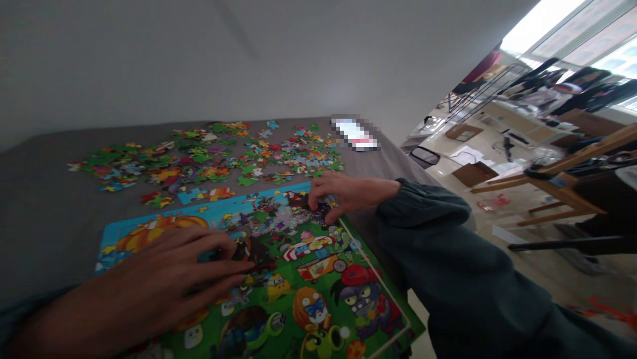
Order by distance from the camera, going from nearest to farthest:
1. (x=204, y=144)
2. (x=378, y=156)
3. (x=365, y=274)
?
1. (x=365, y=274)
2. (x=204, y=144)
3. (x=378, y=156)

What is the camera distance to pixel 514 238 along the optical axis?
1.22m

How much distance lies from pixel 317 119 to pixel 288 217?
0.38m

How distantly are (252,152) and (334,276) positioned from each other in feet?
1.03

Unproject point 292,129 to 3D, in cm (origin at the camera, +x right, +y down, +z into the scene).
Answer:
(-7.7, -17.3, 40.6)

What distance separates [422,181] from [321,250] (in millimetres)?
312

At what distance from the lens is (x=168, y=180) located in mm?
250

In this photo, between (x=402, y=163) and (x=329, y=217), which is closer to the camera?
(x=329, y=217)

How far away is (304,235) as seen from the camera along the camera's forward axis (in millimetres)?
239

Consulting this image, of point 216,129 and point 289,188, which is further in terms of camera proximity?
point 216,129

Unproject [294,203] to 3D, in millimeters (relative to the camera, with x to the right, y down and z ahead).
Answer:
(-50, 53, 275)

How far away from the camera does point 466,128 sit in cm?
213.4

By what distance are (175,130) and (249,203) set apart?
0.26 m

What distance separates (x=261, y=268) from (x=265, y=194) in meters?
0.14

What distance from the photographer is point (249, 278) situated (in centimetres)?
19.0

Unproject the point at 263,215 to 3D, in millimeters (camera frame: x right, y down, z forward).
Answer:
(-93, 72, 248)

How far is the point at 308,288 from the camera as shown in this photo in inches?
7.69

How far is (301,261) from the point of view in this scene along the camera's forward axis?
214mm

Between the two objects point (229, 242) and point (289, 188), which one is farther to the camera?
point (289, 188)

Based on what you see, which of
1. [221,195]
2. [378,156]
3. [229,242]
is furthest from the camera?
[378,156]

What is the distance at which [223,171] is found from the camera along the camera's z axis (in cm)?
28.3

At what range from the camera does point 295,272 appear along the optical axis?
20.4 centimetres

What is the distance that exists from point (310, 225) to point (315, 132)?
31.3cm
